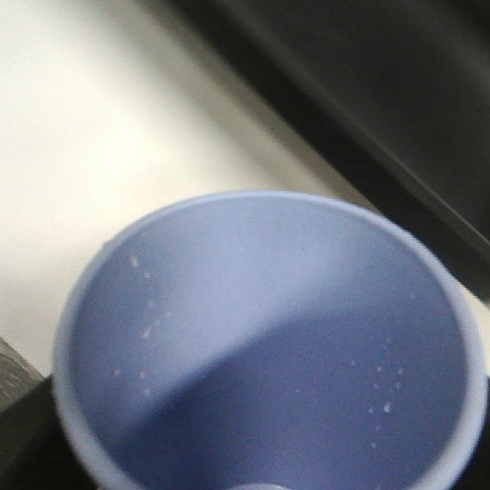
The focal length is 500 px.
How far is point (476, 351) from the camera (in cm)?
9.8
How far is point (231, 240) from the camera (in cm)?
13.1
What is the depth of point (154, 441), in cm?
7.4
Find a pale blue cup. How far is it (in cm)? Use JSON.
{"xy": [274, 346], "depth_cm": 14.7}
